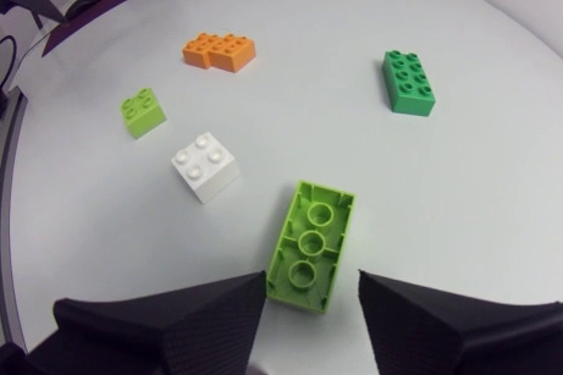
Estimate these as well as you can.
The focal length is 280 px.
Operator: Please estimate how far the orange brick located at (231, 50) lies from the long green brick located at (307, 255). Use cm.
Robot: approx. 18.7 cm
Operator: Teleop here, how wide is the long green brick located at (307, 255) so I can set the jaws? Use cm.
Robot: approx. 3.1 cm
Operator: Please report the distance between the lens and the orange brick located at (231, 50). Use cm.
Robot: approx. 20.5 cm
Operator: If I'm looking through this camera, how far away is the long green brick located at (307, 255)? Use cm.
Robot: approx. 13.3 cm
